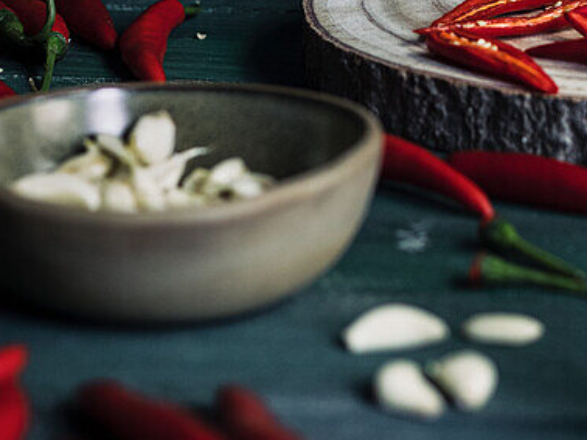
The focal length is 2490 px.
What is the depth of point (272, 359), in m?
0.727
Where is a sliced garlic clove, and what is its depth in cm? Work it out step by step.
Pixel: (393, 328)
Opposite edges: (343, 331), (446, 325)
Size in the image = sqrt((446 - 343)^2 + (331 - 325)^2) = 103 px
Physical size ≈ 3.0 cm
Distance from the camera = focal length * physical size / size in the image = 2490 * 3.0 / 103 = 72.5 cm
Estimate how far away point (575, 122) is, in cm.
85.4
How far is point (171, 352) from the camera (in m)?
0.727
